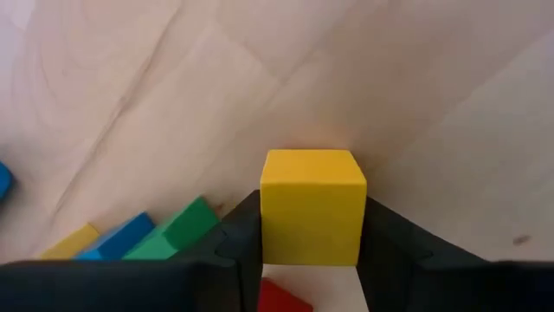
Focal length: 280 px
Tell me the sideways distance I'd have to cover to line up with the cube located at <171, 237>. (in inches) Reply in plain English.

I need to move sideways to line up with the cube located at <171, 237>, and the move is 1.9 inches left.

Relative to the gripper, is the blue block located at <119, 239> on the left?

yes

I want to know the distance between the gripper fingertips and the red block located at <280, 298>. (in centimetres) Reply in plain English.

The separation between the fingertips and the red block located at <280, 298> measures 4.5 centimetres.

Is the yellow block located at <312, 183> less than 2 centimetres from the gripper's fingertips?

no

